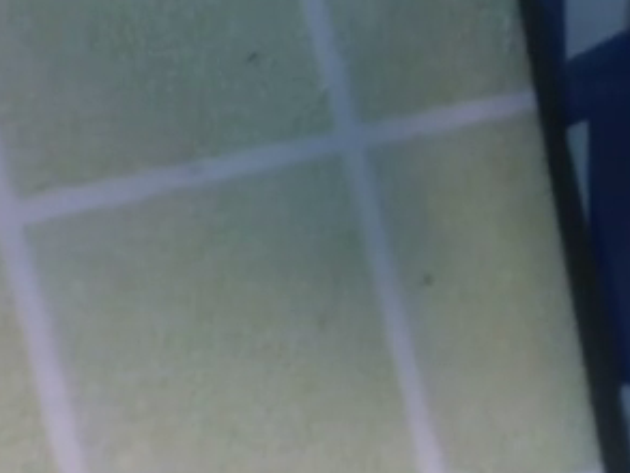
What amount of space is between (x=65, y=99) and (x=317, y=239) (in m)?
0.032

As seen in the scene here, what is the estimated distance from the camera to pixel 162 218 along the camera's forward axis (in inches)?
5.92

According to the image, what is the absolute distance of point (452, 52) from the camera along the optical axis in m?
0.162

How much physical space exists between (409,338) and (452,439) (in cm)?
1.3

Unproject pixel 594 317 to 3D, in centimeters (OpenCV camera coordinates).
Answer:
(3.5, 1.0, 16.0)

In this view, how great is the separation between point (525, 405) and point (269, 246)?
0.037 metres

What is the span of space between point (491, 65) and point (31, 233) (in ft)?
0.194

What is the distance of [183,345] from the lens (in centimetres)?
14.9

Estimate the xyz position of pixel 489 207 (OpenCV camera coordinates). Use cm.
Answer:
(2.1, -0.4, 16.0)

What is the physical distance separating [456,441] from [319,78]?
4.6 centimetres

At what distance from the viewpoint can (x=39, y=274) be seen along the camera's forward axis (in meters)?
0.146

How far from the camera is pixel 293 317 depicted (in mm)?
152

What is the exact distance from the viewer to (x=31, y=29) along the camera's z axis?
0.492 feet

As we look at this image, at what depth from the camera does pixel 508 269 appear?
16.0 centimetres

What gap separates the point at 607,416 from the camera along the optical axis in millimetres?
160

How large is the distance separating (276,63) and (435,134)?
0.82 inches

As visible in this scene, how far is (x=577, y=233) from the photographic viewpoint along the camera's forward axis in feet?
0.532

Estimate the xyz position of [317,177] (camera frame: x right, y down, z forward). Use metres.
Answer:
(0.000, -0.007, 0.155)
